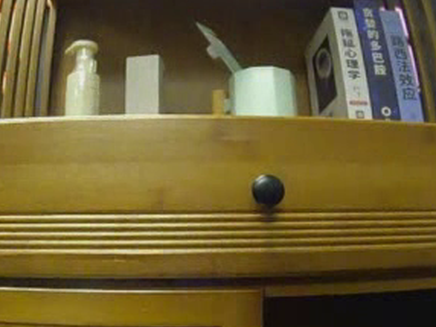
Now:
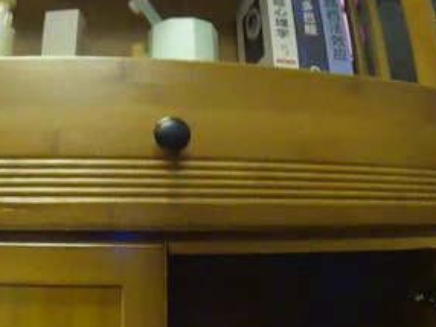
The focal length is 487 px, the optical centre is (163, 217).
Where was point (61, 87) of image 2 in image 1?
[162, 146]
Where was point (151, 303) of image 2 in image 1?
out of view
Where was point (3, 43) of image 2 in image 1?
[90, 90]
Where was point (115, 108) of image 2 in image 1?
[213, 165]
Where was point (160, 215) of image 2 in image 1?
[257, 263]
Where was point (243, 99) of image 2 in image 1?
[328, 153]
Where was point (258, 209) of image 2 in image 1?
[344, 255]
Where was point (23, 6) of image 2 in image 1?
[105, 52]
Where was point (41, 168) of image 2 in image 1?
[149, 222]
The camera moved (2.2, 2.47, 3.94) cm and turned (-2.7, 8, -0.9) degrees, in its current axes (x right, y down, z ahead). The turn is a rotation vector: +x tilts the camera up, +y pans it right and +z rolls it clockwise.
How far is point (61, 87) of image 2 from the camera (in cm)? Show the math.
In image 1: (162, 146)
Lens distortion: too large to triangulate
Estimated depth ≈ 33.2 cm
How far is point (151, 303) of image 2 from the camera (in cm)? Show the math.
In image 1: out of view, so can't triangulate
Estimated depth ≈ 34.2 cm
